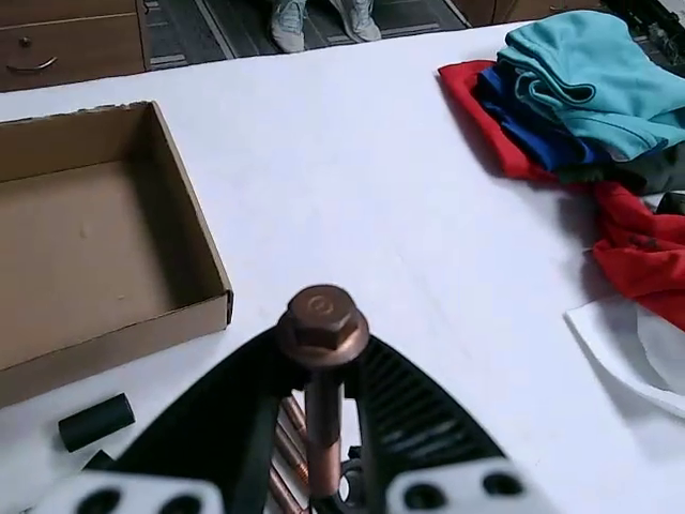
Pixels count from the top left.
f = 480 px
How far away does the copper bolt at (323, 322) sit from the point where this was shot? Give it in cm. 10.6 cm
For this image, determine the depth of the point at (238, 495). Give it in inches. 3.0 in
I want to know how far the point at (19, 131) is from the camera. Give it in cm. 30.4 cm
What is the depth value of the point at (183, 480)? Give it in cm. 7.6 cm
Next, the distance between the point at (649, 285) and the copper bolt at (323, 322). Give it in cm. 34.3 cm
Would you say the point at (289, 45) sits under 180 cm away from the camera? yes
